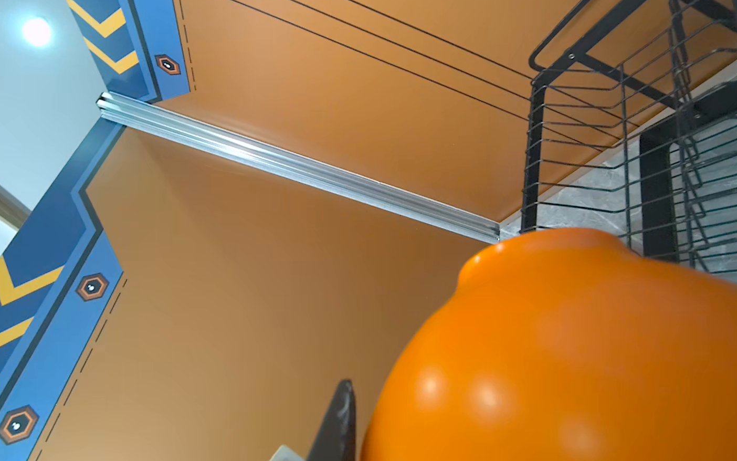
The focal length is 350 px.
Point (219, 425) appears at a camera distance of 638 mm.
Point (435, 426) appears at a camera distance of 65 mm.
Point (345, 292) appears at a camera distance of 777 mm.
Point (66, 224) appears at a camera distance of 669 mm.
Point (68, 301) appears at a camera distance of 634 mm.
